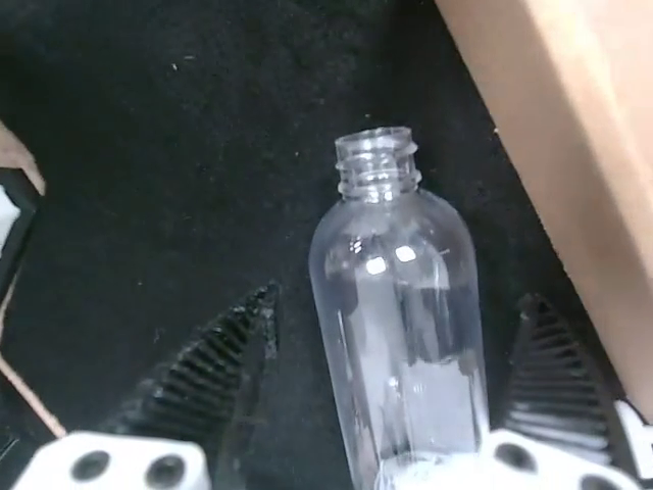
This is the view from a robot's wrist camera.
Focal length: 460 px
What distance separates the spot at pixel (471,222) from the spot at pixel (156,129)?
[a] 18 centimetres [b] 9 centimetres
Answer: [b] 9 centimetres
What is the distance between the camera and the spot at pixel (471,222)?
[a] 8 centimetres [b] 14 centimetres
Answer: [b] 14 centimetres
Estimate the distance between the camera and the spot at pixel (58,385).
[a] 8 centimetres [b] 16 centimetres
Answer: [b] 16 centimetres
